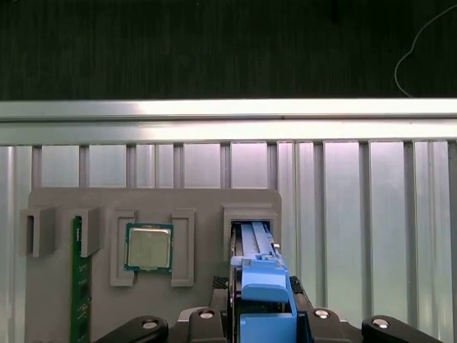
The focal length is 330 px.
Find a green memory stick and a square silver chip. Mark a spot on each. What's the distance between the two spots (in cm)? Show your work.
Green memory stick: pixel (79, 294), depth: about 24.3 cm
Square silver chip: pixel (150, 247), depth: about 25.0 cm
Offset across the image: about 6.2 cm
Depth offset = 25.0 - 24.3 = 0.7 cm
Total distance = sqrt(offset across the image^2 + depth offset^2) = sqrt(6.2^2 + 0.7^2) = 6.2 cm
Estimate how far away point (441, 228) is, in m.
0.279
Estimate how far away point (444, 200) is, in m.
0.280
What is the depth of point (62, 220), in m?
0.259
